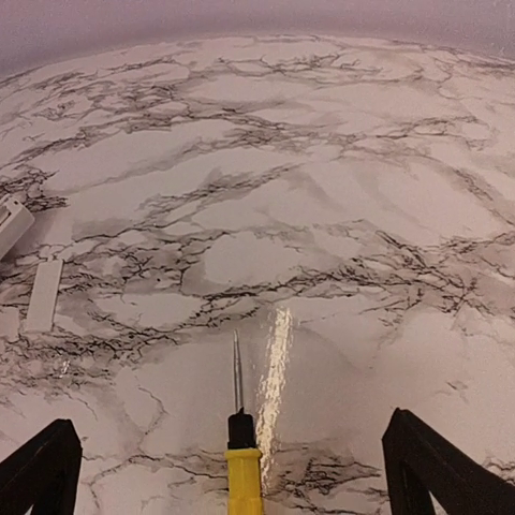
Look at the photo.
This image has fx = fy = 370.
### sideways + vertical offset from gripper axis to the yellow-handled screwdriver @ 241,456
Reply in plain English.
In the gripper frame, pointing the fingers straight at the yellow-handled screwdriver @ 241,456 calls for a shift of 0.6 centimeters to the right and 7.2 centimeters down.

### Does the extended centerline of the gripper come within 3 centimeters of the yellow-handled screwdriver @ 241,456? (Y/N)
N.

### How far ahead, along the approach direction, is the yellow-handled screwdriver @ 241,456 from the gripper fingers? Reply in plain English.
The yellow-handled screwdriver @ 241,456 lies ahead of the gripper tips, along the gripper axis, by 4.0 centimeters.

